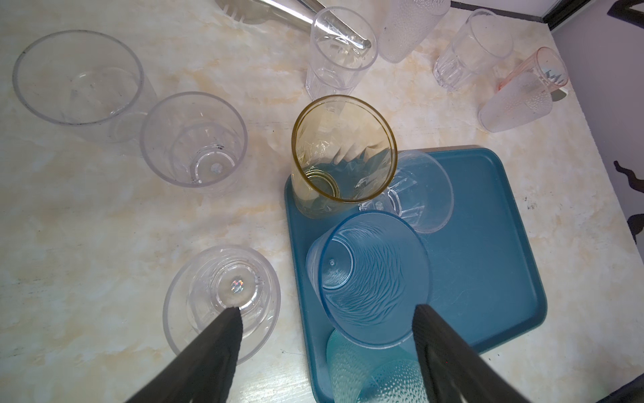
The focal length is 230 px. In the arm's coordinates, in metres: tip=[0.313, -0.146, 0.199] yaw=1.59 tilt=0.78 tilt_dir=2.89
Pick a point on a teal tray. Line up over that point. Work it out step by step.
Teal tray: at (488, 243)
Where the gripper would land: (284, 283)
Error right in the picture ≈ 0.313 m
Error up in the picture ≈ 0.047 m
Picture right, in the arm's axes = (cos(yaw), sin(yaw)) = (cos(1.59), sin(1.59)) = (-0.019, 1.000)
Picture up, in the arm's axes = (-sin(yaw), cos(yaw)) = (-1.000, -0.019)
Move = error right * picture right + error up * picture up = 0.313 * (-0.019, 1.000) + 0.047 * (-1.000, -0.019) = (-0.053, 0.312) m
Goal = tip + move = (0.313, -0.146) + (-0.053, 0.312) = (0.260, 0.166) m
Distance to move = sqrt((-0.053)^2 + 0.312^2) = 0.316 m
Lined up before the move (within 0.02 m)? 0.316 >= 0.02, so no
